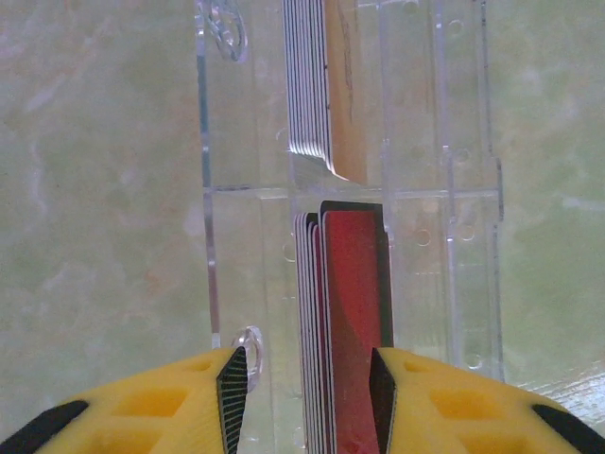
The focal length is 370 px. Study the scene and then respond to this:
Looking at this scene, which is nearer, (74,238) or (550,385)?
(550,385)

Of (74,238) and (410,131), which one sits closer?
(410,131)

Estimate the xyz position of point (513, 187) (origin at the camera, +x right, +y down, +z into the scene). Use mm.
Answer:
(101, -19, 176)

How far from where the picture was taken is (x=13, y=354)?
213 millimetres

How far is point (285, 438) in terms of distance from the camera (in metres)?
0.19

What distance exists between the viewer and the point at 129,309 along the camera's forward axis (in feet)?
0.67

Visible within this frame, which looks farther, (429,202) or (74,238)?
(74,238)

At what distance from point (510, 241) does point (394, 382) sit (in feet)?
0.44

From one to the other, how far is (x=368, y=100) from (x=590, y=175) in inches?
4.31

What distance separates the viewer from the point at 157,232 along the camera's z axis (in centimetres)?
20.0

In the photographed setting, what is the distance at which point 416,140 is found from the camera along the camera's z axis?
7.14 inches

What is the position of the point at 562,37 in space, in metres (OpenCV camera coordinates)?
(0.122, -0.088, 0.172)

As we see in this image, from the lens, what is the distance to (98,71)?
20.3cm

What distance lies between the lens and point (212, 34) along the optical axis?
0.637 feet

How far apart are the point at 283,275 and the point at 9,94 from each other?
18.8 cm

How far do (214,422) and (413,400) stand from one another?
3.5cm

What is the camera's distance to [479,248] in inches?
7.02

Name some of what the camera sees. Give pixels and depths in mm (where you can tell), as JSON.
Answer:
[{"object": "yellow card", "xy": [345, 85]}, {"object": "red card", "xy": [352, 313], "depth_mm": 97}, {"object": "clear acrylic rack", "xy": [444, 189]}]
